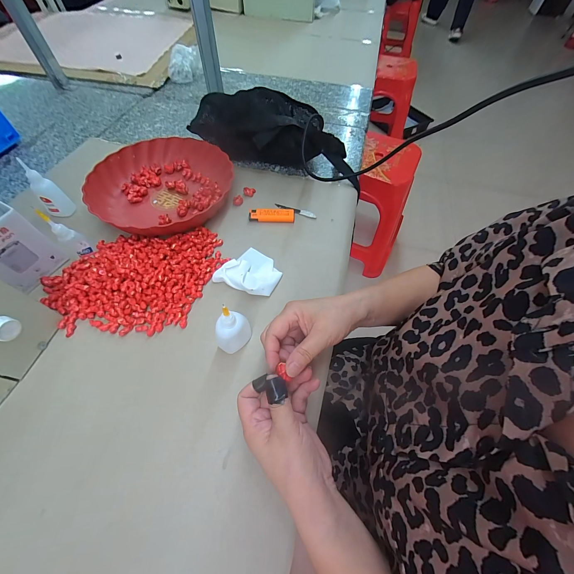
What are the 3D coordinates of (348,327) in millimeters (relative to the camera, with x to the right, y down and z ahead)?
(68, 45, 291)

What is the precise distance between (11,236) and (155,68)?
0.752 meters

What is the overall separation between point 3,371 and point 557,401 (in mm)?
504

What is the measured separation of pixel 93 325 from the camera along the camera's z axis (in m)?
0.357

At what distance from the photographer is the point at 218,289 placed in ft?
1.301

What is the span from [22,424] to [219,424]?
0.222 m

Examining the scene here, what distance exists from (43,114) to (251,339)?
0.829 metres

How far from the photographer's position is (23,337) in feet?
1.042

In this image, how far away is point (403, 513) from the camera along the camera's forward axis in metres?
0.211

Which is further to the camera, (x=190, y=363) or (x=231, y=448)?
(x=190, y=363)

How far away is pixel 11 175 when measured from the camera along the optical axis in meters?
0.529

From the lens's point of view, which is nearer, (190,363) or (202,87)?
(190,363)

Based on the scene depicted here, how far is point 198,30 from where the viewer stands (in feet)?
1.808

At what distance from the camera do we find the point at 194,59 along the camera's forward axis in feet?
2.576

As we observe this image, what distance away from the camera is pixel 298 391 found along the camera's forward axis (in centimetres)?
28.3

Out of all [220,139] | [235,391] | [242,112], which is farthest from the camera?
[220,139]

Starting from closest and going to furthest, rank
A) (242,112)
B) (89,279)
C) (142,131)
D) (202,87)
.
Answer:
(89,279)
(242,112)
(142,131)
(202,87)

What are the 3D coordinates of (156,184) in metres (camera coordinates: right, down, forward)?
(-0.256, -0.200, 0.512)

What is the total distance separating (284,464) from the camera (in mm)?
222

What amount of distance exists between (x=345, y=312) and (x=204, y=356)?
0.188 m

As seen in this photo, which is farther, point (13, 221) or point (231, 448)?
point (13, 221)

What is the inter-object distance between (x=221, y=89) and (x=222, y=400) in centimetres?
72.7

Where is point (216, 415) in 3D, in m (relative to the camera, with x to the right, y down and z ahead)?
(-0.082, 0.149, 0.303)
